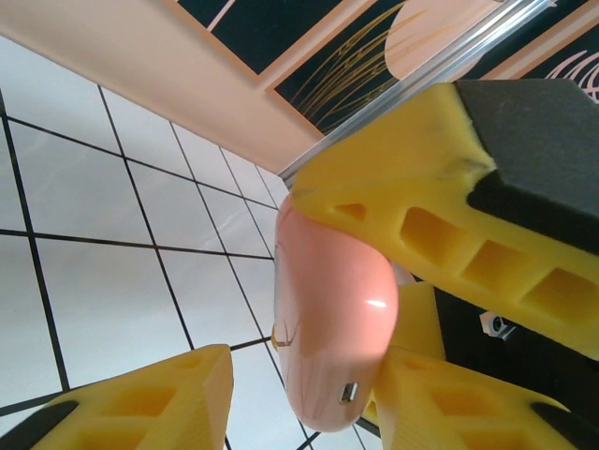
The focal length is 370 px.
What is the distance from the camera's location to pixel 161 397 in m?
0.07

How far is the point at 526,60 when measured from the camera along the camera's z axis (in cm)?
63.4

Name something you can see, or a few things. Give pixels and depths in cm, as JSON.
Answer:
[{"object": "salmon-pink glossy oval charging case", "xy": [333, 327], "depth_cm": 7.1}, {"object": "small metal port", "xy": [348, 392], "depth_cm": 8.0}]

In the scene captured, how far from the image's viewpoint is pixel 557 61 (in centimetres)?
61.3

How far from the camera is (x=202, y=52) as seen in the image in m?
0.45

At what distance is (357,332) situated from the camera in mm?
71

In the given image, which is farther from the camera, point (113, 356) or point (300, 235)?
point (113, 356)

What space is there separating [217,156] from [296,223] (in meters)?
0.48

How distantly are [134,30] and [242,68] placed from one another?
149 millimetres

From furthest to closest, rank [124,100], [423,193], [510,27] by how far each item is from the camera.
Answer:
1. [510,27]
2. [124,100]
3. [423,193]

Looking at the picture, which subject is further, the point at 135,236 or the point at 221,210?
the point at 221,210

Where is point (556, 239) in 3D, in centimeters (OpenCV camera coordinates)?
(3.9, 0.2, 5.5)

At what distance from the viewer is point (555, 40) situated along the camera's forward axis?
2.028ft

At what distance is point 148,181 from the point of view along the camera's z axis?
362 mm

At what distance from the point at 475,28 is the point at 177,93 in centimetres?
53.1

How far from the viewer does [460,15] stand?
2.000 feet

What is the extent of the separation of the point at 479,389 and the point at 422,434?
0.050 ft

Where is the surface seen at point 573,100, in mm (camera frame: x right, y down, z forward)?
(57, -26, 75)
